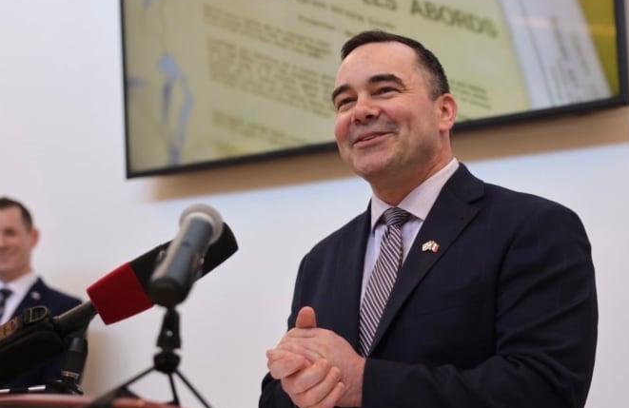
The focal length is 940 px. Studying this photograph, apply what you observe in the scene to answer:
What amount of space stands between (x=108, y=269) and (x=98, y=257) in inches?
3.1

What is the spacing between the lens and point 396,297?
183 centimetres

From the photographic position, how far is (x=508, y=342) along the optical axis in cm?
170

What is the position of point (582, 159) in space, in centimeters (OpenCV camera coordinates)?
(73, -12, 257)

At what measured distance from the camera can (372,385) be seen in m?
1.66

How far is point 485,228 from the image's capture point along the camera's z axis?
1.85 meters

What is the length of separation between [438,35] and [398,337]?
1308 millimetres

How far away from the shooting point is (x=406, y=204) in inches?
79.5

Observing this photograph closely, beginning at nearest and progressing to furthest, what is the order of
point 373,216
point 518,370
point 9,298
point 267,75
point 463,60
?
point 518,370 → point 373,216 → point 463,60 → point 267,75 → point 9,298

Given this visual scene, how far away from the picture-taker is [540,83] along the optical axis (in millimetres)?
2627

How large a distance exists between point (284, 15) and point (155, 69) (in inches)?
24.9

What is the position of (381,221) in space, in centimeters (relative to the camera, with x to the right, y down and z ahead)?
(15, 4, 207)

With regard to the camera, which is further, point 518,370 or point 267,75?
point 267,75

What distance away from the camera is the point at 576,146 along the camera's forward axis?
259 centimetres

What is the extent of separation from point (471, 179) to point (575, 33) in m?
0.77

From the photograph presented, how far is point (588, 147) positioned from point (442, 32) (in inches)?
22.8

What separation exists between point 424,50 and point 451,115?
0.52ft

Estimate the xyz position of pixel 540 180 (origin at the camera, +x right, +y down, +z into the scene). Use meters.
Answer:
(0.63, -0.07, 2.65)

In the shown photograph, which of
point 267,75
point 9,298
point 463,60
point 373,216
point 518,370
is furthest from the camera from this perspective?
point 9,298

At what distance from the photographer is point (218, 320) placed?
3.45 metres

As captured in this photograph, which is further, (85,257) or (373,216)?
(85,257)

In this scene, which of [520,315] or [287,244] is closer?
[520,315]

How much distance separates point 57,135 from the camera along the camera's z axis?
408cm
